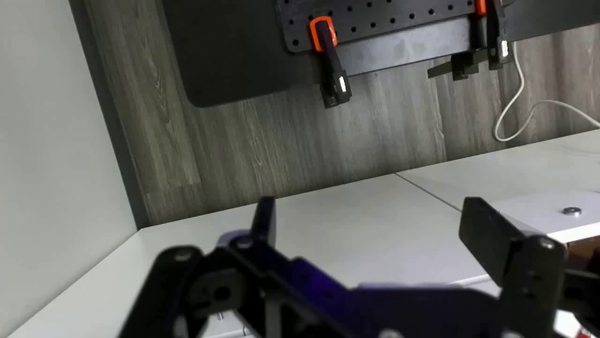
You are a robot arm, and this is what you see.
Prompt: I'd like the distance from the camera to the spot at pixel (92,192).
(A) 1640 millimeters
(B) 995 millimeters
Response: B

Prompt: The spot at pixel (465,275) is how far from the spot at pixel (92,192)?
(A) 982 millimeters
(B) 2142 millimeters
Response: A

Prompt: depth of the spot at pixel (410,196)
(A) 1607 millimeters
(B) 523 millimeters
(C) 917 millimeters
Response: C

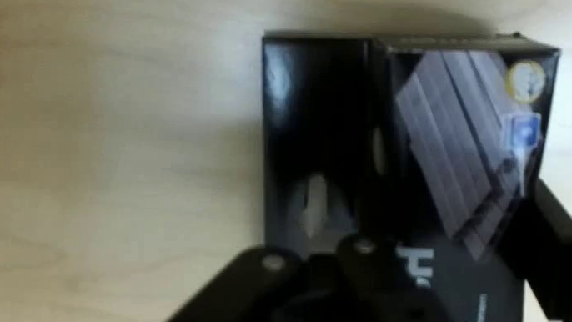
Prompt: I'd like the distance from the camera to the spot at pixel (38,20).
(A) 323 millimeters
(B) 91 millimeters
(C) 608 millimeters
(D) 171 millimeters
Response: D

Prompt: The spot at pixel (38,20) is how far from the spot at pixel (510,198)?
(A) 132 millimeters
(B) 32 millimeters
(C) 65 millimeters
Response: A

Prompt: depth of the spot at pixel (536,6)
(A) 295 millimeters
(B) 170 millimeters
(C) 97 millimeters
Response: B

